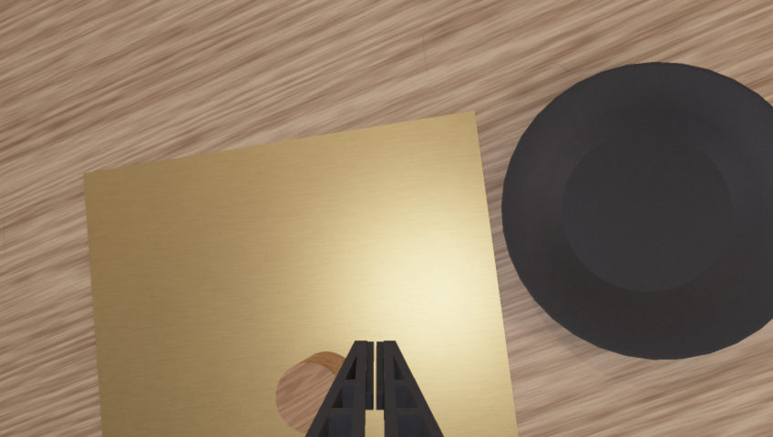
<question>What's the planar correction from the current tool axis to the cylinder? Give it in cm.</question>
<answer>left by 4.4 cm, down by 12.2 cm</answer>
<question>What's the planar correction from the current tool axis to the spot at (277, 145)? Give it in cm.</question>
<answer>left by 7.2 cm, up by 1.5 cm</answer>
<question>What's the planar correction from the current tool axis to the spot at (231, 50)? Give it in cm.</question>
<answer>left by 10.9 cm, up by 8.1 cm</answer>
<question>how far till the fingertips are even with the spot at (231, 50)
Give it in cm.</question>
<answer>29.9 cm</answer>
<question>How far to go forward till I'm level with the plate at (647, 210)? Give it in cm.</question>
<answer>19.9 cm</answer>
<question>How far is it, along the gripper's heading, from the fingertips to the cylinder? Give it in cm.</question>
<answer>16.0 cm</answer>
